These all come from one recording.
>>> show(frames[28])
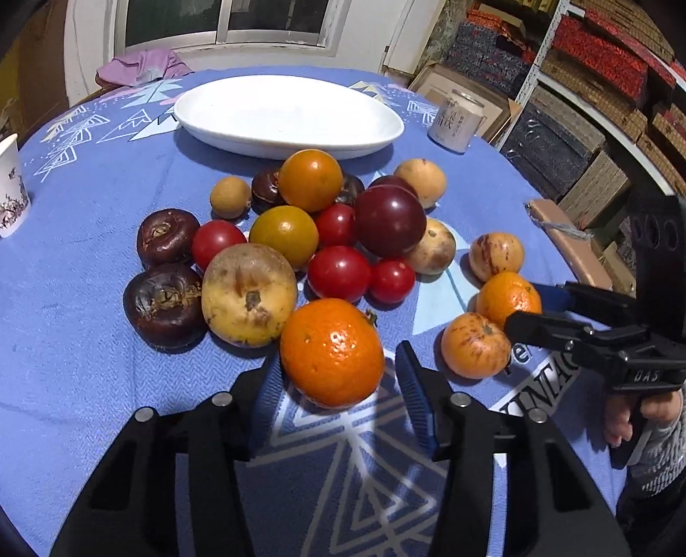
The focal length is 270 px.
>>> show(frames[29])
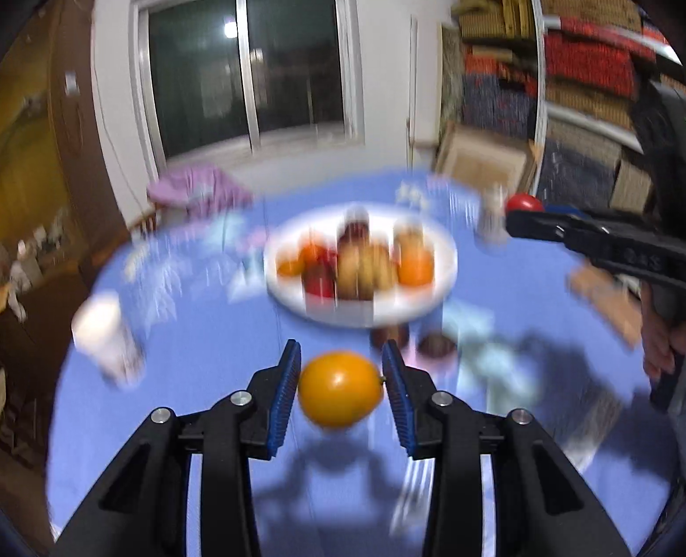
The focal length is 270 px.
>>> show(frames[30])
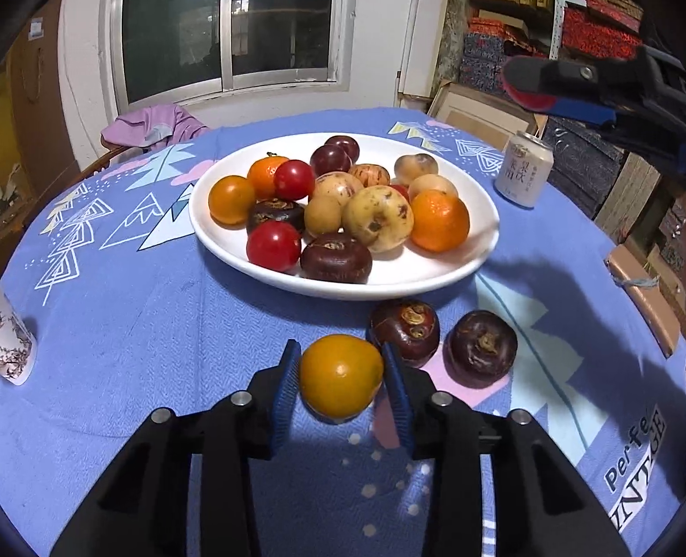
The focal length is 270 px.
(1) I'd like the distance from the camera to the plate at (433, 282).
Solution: 0.133 m
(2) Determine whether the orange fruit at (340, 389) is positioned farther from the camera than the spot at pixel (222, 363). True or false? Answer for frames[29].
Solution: false
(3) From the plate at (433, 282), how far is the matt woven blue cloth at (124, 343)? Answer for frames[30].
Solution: 0.192 m
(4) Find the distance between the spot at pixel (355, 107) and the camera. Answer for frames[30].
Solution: 1.213 m
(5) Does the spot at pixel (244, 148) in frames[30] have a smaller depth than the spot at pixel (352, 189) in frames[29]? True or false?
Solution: true
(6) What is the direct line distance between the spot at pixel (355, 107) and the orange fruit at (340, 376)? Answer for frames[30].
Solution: 1.452 m
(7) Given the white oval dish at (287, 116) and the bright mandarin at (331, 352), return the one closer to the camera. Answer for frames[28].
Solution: the bright mandarin
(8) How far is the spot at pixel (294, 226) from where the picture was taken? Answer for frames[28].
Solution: 0.131 m
